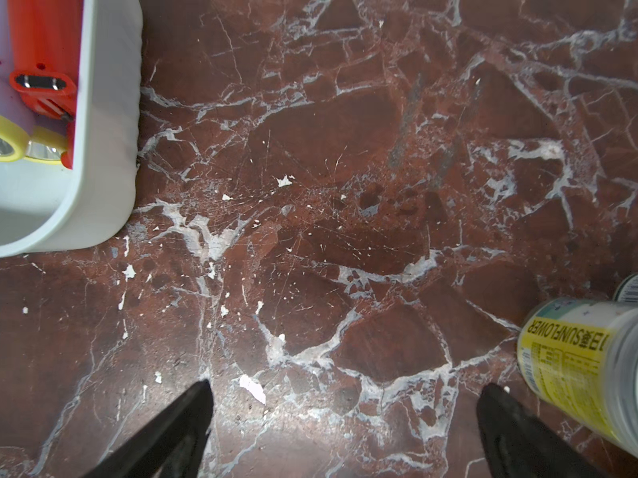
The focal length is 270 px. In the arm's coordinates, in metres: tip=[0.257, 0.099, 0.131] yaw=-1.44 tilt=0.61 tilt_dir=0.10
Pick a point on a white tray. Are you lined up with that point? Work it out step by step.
White tray: at (36, 206)
Spot straight below the gripper: (341, 331)
Error right in the picture ≈ -0.250 m
Error up in the picture ≈ 0.092 m
Picture right, in the arm's axes = (cos(yaw), sin(yaw)) = (cos(-1.44), sin(-1.44)) = (0.130, -0.991)
Picture up, in the arm's axes = (-sin(yaw), cos(yaw)) = (0.991, 0.130)
Move = error right · picture right + error up · picture up = -0.250 · (0.130, -0.991) + 0.092 · (0.991, 0.130) = (0.059, 0.260) m
New position = tip + move = (0.257, 0.099) + (0.059, 0.260) = (0.316, 0.359) m
Distance to move = √(0.059² + 0.260²) = 0.267 m
Lined up (within 0.02 m)? 0.267 ≥ 0.02, so no
